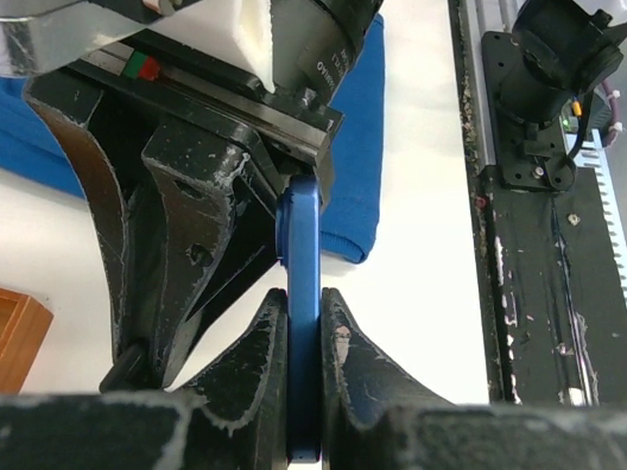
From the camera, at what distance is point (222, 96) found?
0.404 feet

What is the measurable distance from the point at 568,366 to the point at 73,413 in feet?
1.514

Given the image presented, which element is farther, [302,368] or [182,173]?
[182,173]

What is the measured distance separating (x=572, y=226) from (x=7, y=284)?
19.49 inches

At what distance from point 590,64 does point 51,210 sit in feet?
1.540

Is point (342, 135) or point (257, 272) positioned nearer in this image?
point (257, 272)

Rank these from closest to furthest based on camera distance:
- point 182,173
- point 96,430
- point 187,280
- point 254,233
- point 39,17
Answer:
point 96,430 → point 39,17 → point 182,173 → point 187,280 → point 254,233

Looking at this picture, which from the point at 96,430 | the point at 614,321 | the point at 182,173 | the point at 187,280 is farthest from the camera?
the point at 614,321

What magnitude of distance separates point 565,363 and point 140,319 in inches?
14.61

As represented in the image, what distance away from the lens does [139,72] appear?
121 millimetres

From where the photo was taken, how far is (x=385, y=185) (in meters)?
0.480

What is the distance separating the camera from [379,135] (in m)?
0.485

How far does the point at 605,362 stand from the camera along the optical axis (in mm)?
427

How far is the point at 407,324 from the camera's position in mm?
426

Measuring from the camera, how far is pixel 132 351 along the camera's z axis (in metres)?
0.186

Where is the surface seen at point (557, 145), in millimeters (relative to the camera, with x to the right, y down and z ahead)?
(243, -89, 510)

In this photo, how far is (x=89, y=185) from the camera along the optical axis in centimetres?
15.2

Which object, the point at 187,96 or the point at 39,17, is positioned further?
the point at 187,96

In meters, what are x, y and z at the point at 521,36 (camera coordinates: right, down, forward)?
(0.180, -0.172, 0.441)

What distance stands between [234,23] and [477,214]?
0.427 meters

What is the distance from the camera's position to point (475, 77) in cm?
54.5

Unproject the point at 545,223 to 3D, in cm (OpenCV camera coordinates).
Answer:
(21.7, -1.1, 48.0)

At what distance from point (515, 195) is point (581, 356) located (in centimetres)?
15.6
